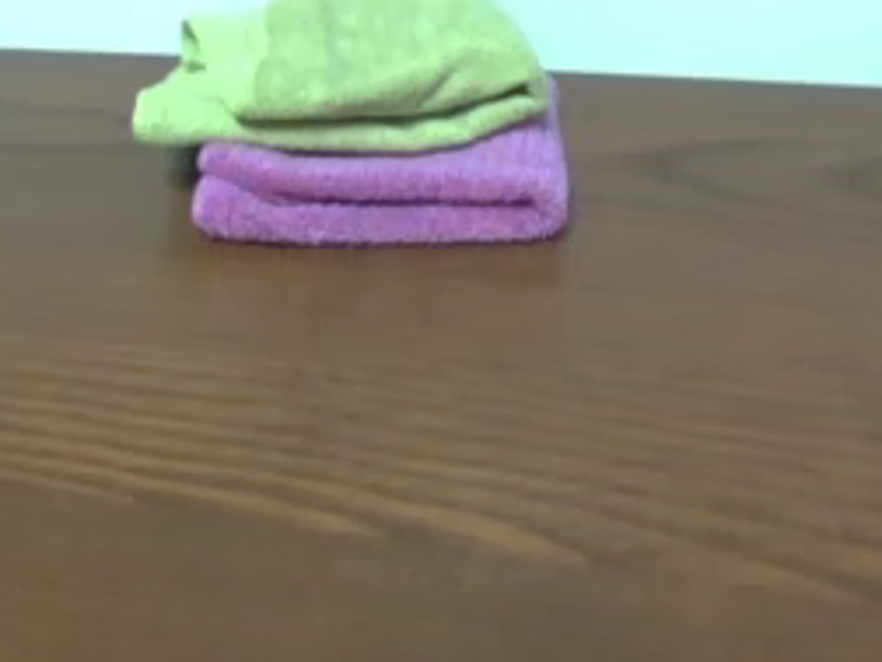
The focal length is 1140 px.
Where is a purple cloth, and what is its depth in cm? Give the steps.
Position in the image: (477, 190)
Edges: (193, 214), (565, 169)
Size in the image = √((565 − 193)² + (214 − 169)²) = 375 px
True size ≈ 14.8 cm
Distance = focal length × true size ÷ size in the image = 1140 × 14.8 ÷ 375 = 45.0 cm
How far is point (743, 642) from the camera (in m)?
0.30
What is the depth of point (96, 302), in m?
0.44
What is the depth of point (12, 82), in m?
0.61
